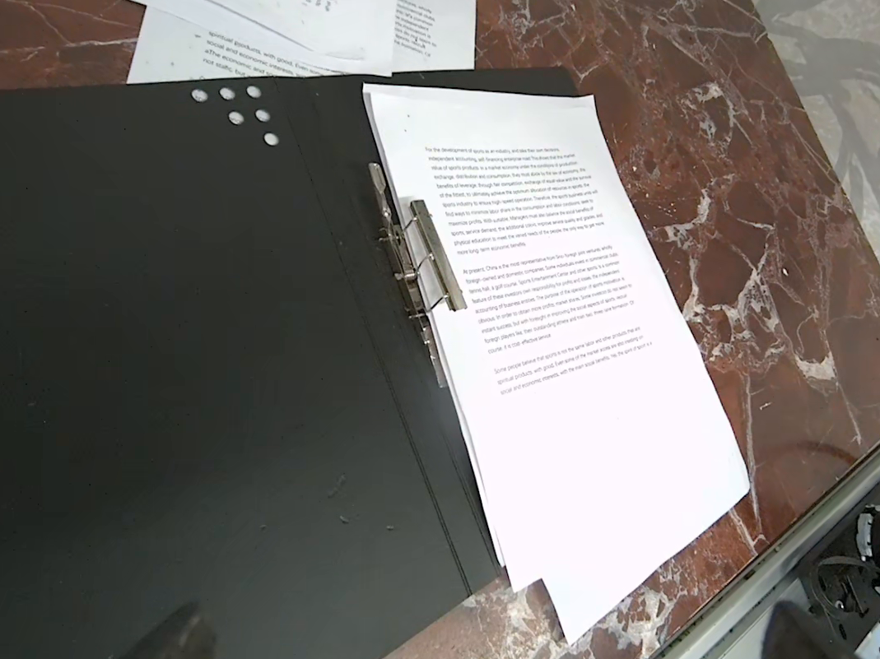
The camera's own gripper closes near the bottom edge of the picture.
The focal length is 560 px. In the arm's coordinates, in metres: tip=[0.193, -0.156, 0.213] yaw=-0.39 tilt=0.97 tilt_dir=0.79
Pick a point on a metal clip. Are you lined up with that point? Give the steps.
Metal clip: pixel (411, 264)
Going straight down, the gripper lands at: (274, 597)
Offset right in the image ≈ 0.056 m
Offset up in the image ≈ 0.172 m
Image right, in the arm's axes = (cos(yaw), sin(yaw)) = (cos(-0.39), sin(-0.39)) = (0.925, -0.380)
Image up, in the arm's axes = (-sin(yaw), cos(yaw)) = (0.380, 0.925)
Move = offset right · image right + offset up · image up = 0.056 · (0.925, -0.380) + 0.172 · (0.380, 0.925) = (0.117, 0.138) m
Target = tip + move = (0.193, -0.156) + (0.117, 0.138) = (0.310, -0.018) m
Length of the move = √(0.117² + 0.138²) = 0.181 m
Lined up (within 0.02 m)? 0.181 ≥ 0.02, so no
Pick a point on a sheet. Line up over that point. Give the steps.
Sheet: pixel (608, 459)
Going straight down, the gripper lands at: (274, 597)
Offset right in the image ≈ 0.205 m
Offset up in the image ≈ 0.074 m
Image right, in the arm's axes = (cos(yaw), sin(yaw)) = (cos(-0.39), sin(-0.39)) = (0.925, -0.380)
Image up, in the arm's axes = (-sin(yaw), cos(yaw)) = (0.380, 0.925)
Move = offset right · image right + offset up · image up = 0.205 · (0.925, -0.380) + 0.074 · (0.380, 0.925) = (0.218, -0.009) m
Target = tip + move = (0.193, -0.156) + (0.218, -0.009) = (0.411, -0.165) m
Length of the move = √(0.218² + (-0.009)²) = 0.218 m
Lined up before the move (within 0.02 m)? 0.218 ≥ 0.02, so no
